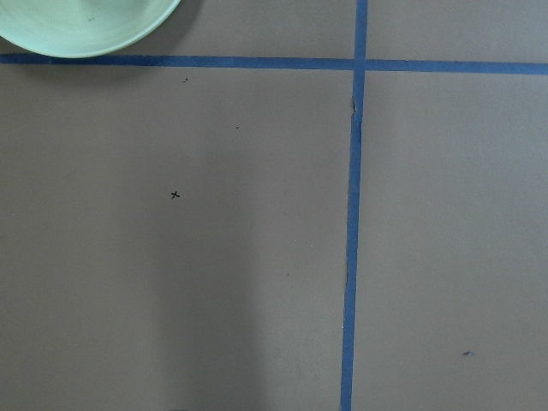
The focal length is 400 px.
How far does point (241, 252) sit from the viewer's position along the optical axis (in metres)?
0.371

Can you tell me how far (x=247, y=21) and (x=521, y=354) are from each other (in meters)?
0.398

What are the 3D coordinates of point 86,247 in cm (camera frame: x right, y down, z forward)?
(-17.9, 4.2, 37.6)

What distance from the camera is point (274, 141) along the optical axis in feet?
1.203

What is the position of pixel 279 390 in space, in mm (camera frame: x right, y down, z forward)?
(4, 175, 373)

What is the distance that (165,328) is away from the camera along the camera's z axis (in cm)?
37.6

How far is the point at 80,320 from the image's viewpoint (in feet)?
1.241

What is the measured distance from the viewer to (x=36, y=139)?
0.374 metres

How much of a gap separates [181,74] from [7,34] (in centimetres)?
15.1

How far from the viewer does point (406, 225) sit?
1.195 ft

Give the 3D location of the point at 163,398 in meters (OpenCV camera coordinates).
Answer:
(-0.106, 0.186, 0.377)

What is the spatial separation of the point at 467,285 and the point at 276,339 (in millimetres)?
183

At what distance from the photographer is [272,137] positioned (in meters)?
0.367

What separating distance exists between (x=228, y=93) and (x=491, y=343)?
0.336m

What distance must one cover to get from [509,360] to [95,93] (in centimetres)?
45.8

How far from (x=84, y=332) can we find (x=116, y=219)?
11.3 cm

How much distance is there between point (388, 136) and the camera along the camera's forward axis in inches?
14.28

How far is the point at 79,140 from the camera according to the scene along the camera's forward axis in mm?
373
